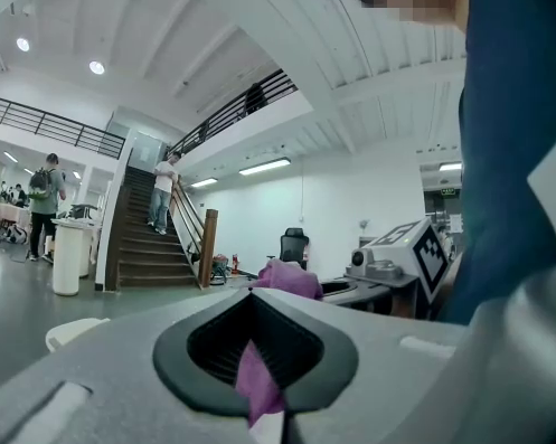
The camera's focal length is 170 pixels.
Of point (158, 266) and point (264, 232), the camera is closer to point (158, 266).
The Euclidean distance from point (289, 84) to point (158, 266) measures three hundred sixty-nine centimetres.
Given point (289, 84) and point (257, 77), the farther one from the lens is point (257, 77).
The vector from point (264, 232) to point (123, 191) has a length of two hundred sixty-one centimetres.
The camera is separated from point (285, 167) by three hundred forty-five centimetres.
From point (205, 282) to point (257, 77) it is six hundred centimetres.
The estimated depth of point (123, 191) from the camera is one hundred fifty-one centimetres.
Point (205, 282) appears at a camera distance of two hundred forty-nine centimetres.
